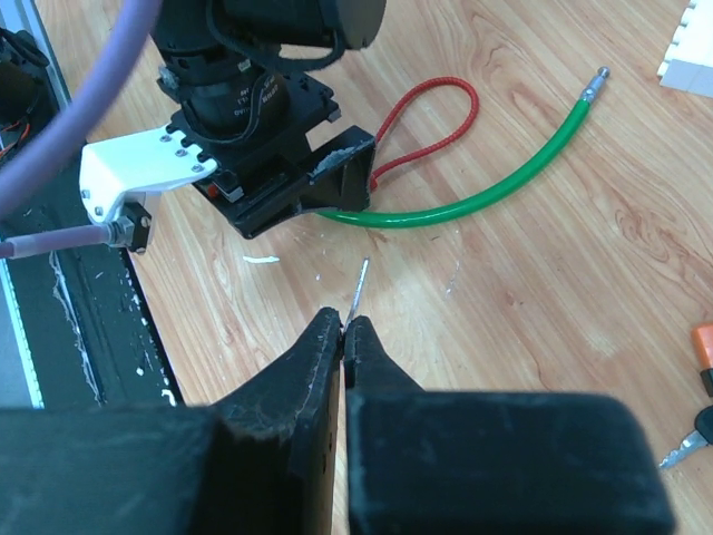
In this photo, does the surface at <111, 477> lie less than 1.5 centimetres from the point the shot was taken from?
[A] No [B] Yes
A
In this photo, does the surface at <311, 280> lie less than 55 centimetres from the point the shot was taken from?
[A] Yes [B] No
A
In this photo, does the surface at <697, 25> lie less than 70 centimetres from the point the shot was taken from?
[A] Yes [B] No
A
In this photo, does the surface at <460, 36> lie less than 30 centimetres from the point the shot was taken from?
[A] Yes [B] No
B
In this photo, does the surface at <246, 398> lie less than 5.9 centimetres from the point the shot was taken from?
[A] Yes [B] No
B
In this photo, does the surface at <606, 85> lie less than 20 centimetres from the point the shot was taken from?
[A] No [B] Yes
A
